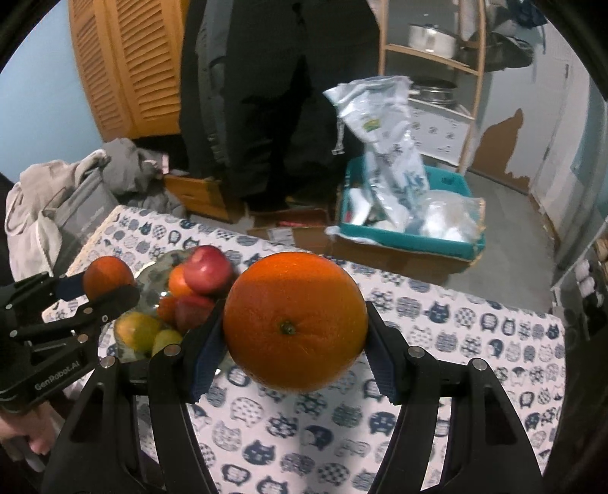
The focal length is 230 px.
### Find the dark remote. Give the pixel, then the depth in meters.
I don't see any dark remote in this image.

### Point to the desk, then give the depth in meters.
(342, 437), 0.220 m

